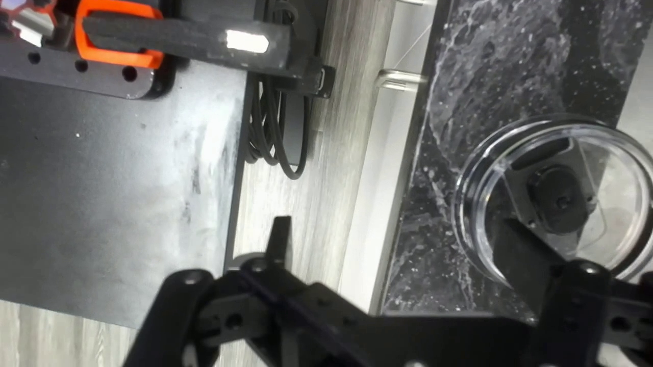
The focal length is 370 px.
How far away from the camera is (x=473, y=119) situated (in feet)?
0.592

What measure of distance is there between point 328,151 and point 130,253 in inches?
36.56

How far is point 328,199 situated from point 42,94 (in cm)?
96.6

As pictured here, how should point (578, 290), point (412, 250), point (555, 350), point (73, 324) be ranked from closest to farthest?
point (555, 350)
point (578, 290)
point (412, 250)
point (73, 324)

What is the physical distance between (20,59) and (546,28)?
0.857ft

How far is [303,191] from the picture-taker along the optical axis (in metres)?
1.167

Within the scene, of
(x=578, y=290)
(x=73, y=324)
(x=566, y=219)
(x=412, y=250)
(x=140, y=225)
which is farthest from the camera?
(x=73, y=324)

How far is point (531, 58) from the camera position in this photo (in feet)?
0.565

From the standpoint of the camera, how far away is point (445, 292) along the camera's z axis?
201 millimetres

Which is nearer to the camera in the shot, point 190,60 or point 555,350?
point 555,350

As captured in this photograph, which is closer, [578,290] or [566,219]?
[578,290]

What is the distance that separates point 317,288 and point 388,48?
105.7 centimetres

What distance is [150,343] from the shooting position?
0.083 metres

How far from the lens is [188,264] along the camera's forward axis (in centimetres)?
22.4

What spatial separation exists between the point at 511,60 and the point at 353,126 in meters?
0.948

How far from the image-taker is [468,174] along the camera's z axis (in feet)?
0.607

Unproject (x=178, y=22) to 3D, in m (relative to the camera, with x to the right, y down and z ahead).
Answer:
(-0.062, -0.068, 0.157)

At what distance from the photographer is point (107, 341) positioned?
138.3 cm

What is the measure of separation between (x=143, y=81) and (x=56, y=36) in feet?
0.147

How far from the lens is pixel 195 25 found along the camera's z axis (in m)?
0.154

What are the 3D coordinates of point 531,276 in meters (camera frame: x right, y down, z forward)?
(0.073, 0.033, 0.134)

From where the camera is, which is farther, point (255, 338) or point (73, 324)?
point (73, 324)

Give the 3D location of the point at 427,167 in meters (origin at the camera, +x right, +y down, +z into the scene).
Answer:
(0.051, -0.009, 0.187)
